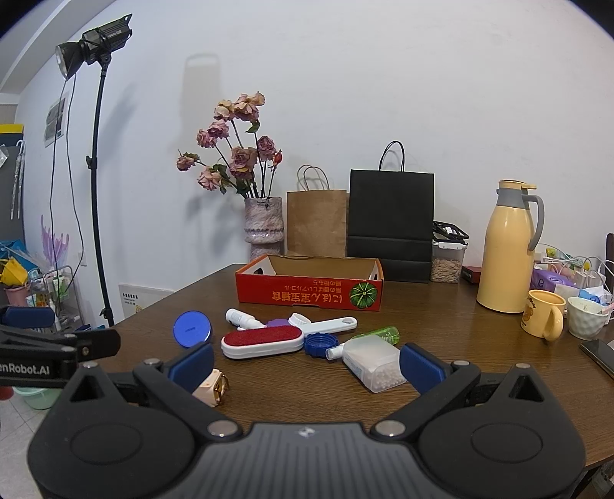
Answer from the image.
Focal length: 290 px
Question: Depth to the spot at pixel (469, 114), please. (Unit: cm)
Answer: 72.5 centimeters or so.

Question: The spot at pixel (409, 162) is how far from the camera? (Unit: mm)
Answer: Its depth is about 829 millimeters.

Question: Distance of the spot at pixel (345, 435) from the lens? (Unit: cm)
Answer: Estimated at 5.4 centimeters.

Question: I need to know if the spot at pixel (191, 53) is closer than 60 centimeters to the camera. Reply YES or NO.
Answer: NO.

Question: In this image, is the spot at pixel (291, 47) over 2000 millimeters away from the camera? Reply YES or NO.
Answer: NO.

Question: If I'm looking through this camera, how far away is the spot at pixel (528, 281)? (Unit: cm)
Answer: Its depth is about 53.3 centimeters.

